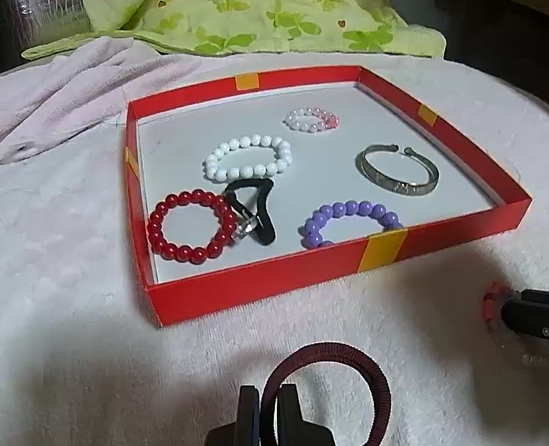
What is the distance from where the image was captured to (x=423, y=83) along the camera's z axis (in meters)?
0.49

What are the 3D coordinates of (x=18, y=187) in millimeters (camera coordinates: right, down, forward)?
(-257, -51, 310)

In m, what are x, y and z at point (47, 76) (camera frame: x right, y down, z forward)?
(-0.297, -0.217, 0.403)

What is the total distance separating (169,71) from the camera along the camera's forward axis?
1.612ft

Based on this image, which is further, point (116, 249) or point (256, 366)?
point (116, 249)

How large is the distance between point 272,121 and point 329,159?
82 mm

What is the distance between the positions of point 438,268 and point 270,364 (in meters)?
0.12

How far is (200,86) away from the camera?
0.37 metres

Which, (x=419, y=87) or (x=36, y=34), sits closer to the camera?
(x=419, y=87)

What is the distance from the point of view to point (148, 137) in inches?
13.02

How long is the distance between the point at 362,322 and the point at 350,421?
0.05 metres

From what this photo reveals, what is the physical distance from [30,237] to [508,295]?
340 millimetres

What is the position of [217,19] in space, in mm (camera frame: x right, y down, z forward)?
(-105, -412, 645)

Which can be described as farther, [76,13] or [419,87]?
[76,13]

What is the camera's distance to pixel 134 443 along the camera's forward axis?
134 mm

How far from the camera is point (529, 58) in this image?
2.540 ft

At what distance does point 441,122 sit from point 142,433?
1.086 feet

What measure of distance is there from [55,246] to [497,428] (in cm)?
29.8

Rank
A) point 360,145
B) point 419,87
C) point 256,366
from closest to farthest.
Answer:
point 256,366 → point 360,145 → point 419,87

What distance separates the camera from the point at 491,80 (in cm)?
57.6

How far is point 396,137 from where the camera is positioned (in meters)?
0.32

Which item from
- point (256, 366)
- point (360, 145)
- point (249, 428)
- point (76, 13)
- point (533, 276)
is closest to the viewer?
point (249, 428)

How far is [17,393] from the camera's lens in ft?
0.48
